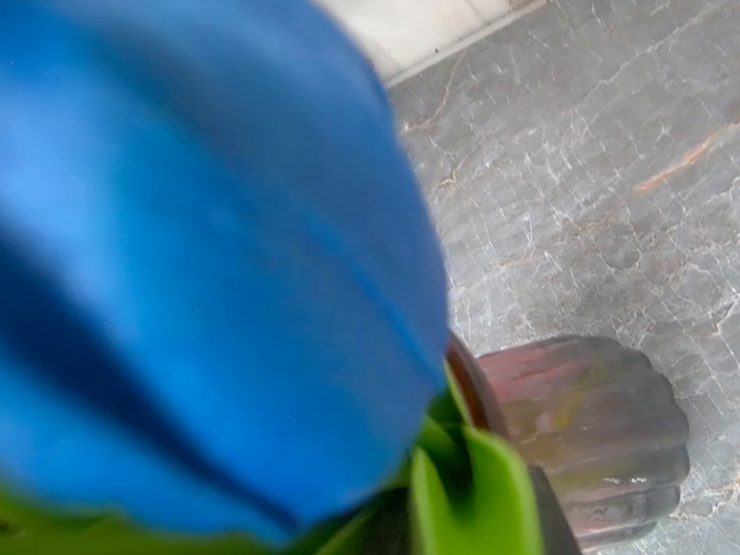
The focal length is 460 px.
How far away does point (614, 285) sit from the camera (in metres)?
0.289

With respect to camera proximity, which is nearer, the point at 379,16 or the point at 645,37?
the point at 645,37

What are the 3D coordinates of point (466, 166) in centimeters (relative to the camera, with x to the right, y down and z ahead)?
(8.7, -9.2, 39.1)

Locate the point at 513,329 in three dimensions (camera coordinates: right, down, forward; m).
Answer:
(0.109, 0.036, 0.334)

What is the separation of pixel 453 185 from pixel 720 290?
221mm

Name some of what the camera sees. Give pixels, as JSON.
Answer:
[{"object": "blue bloom", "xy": [116, 230]}]

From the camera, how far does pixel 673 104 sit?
0.910 ft

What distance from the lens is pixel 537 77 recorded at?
35.7cm

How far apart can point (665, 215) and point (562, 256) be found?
2.92 inches

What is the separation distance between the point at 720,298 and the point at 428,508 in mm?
259

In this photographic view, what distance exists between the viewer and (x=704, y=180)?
258 mm

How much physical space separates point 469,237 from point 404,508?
0.310 m

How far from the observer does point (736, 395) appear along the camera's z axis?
0.764 feet

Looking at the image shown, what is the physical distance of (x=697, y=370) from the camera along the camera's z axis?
248 millimetres

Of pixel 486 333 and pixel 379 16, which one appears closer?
pixel 486 333

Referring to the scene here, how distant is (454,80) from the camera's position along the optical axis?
0.420 metres

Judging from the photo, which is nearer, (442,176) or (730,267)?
(730,267)

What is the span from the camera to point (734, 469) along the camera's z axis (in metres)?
0.230
